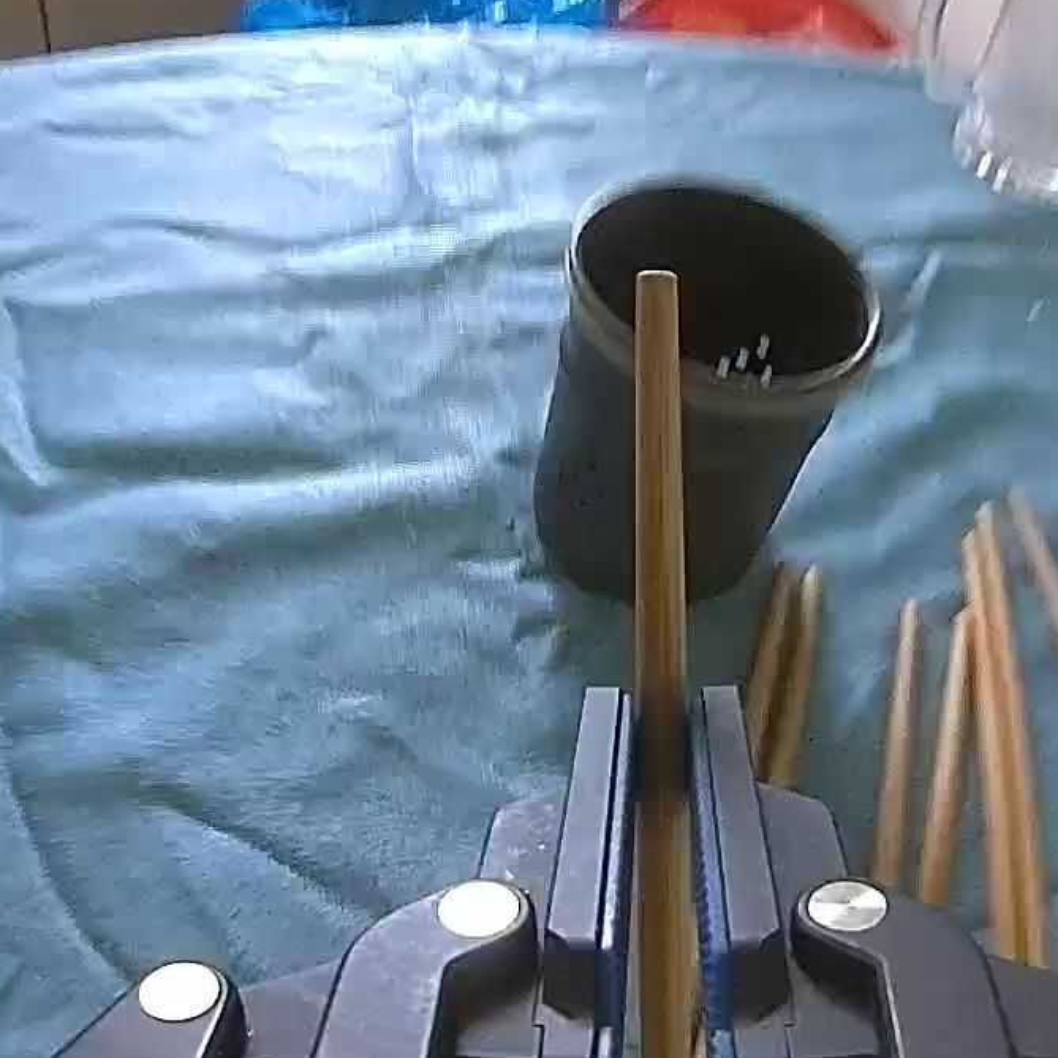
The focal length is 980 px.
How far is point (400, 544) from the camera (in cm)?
29.4
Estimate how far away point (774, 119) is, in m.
0.514
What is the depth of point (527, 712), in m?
0.266
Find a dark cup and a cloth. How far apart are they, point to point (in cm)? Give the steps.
Dark cup: at (780, 313), depth: about 28.0 cm
Cloth: at (130, 612), depth: about 25.7 cm
Offset in the image plane: about 21.2 cm
Depth offset = 28.0 - 25.7 = 2.3 cm
Straight-line distance = sqrt(offset in the image plane^2 + depth offset^2) = sqrt(21.2^2 + 2.3^2) = 21.3 cm
